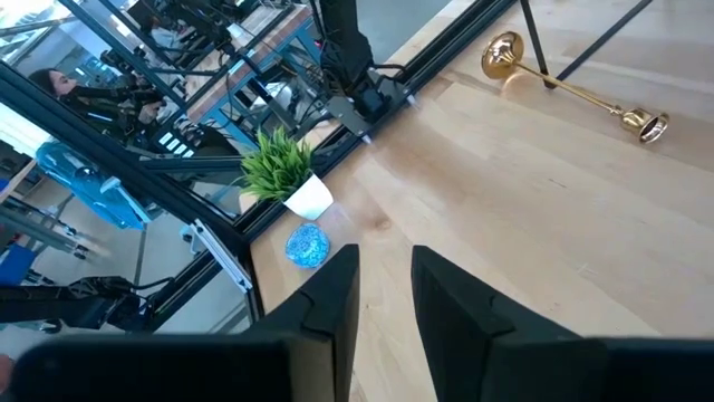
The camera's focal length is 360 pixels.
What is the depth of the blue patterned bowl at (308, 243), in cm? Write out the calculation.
Physical size ≈ 6.0 cm
Edges: (293, 262), (323, 232)
Apparent size = √((323 - 293)² + (262 - 232)²) = 42 px
Depth = focal length · physical size / apparent size = 360 · 6.0 / 42 = 51.4 cm
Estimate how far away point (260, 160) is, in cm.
53.9
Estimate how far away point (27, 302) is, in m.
0.557
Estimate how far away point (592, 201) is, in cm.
35.6
